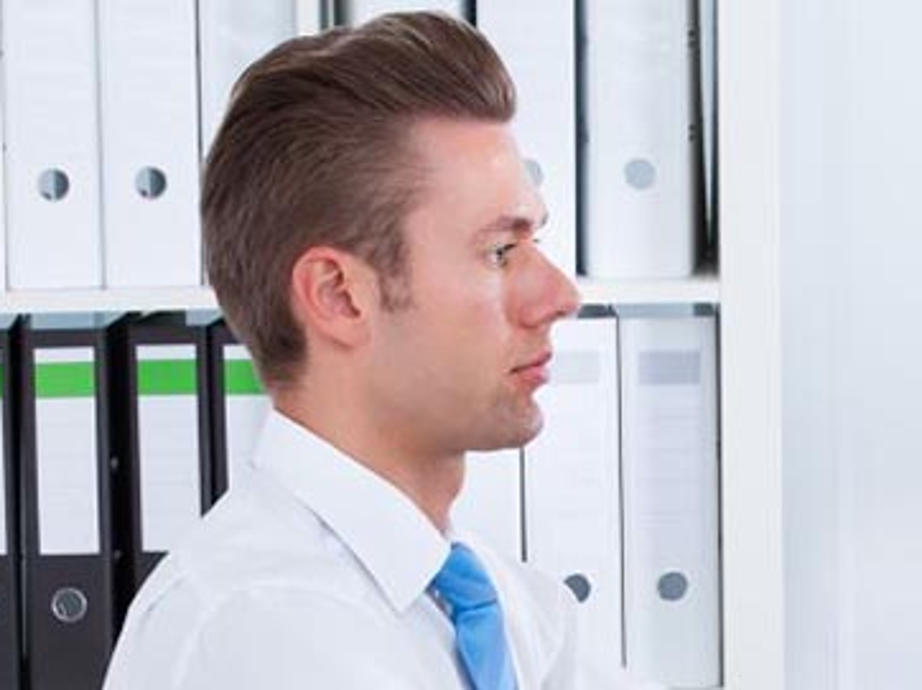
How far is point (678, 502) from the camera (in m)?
4.862
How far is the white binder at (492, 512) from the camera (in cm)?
483.5
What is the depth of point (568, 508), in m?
4.848
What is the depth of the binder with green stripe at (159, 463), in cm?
482.4
